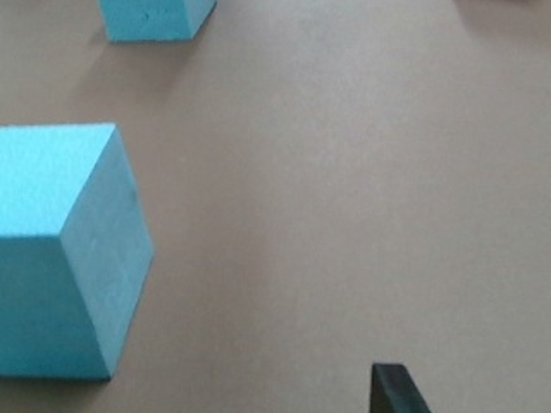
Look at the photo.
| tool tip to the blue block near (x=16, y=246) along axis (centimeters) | 2.8 |
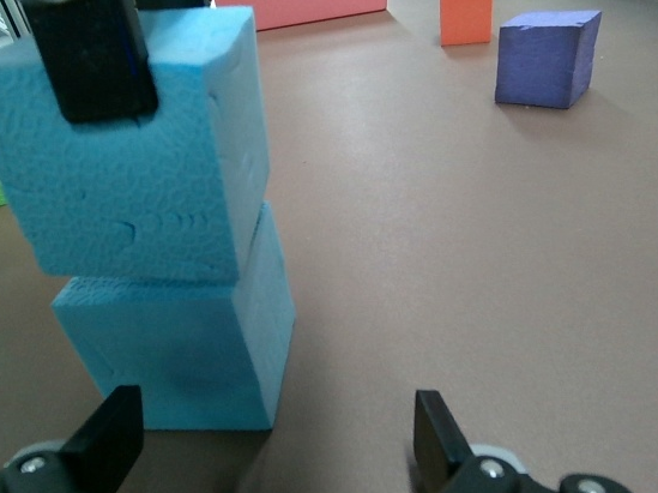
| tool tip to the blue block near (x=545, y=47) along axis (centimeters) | 20.4 |
